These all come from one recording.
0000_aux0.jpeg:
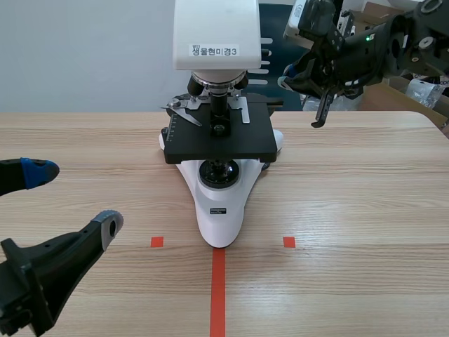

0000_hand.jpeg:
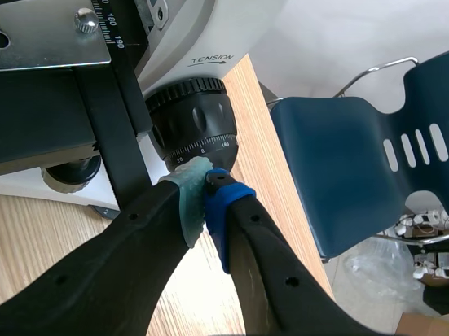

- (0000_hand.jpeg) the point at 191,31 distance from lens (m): 0.143
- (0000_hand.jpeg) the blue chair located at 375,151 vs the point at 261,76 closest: blue chair located at 375,151
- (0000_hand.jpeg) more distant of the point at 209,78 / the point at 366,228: point at 366,228
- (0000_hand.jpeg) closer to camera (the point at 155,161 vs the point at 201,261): point at 155,161
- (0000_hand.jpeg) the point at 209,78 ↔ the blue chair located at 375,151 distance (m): 0.964
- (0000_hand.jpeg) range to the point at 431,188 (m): 0.938
